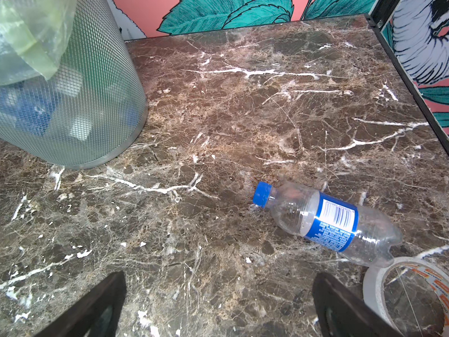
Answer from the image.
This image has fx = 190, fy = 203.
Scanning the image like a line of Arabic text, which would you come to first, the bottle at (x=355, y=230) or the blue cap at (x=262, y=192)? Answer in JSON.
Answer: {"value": "the bottle"}
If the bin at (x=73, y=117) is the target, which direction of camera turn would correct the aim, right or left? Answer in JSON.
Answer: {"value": "left"}
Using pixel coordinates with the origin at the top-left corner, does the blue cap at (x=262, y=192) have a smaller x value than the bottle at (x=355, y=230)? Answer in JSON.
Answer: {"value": "yes"}
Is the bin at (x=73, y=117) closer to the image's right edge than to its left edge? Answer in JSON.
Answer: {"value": "no"}
